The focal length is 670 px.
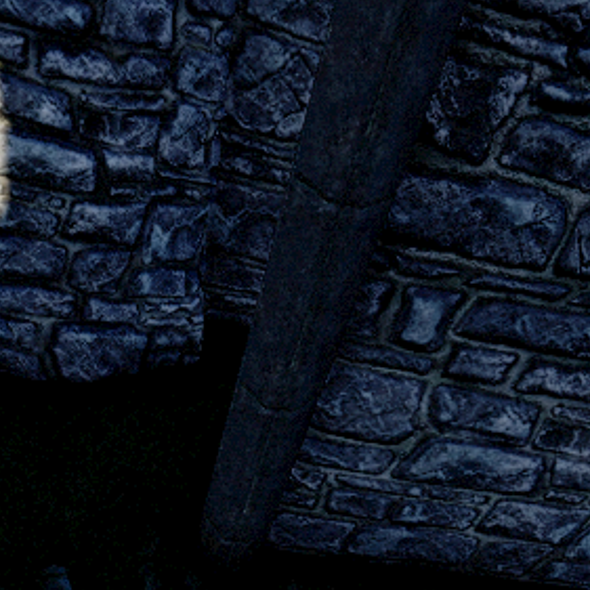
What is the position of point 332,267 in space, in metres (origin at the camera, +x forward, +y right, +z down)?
(3.10, 0.18, -0.13)

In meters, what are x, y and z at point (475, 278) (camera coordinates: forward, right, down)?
(3.41, 0.93, -0.09)

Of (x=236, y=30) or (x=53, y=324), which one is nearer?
(x=236, y=30)

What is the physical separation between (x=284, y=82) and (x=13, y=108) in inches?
77.5

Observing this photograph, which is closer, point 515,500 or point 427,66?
point 427,66

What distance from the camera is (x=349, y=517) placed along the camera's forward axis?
475 centimetres

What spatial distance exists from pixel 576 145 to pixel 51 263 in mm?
3961

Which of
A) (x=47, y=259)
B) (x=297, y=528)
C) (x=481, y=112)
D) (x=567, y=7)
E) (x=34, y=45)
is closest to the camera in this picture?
(x=567, y=7)

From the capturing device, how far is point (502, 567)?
5158mm

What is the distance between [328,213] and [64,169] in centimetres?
270

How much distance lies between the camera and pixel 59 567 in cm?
458

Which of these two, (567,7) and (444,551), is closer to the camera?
(567,7)

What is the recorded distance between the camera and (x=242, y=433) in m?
3.95

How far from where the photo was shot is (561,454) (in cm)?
429

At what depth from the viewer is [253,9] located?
4.92 metres

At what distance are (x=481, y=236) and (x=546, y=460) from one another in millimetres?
1893

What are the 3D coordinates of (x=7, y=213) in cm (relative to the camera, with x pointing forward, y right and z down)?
(504, -211, -60)

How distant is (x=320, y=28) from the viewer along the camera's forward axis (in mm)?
4988

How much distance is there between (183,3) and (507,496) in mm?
4064

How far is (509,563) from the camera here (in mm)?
5122

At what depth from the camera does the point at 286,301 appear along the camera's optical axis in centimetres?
329

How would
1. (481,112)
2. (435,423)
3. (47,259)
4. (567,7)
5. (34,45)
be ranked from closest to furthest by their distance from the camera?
(567,7), (481,112), (435,423), (34,45), (47,259)

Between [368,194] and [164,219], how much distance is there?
295cm
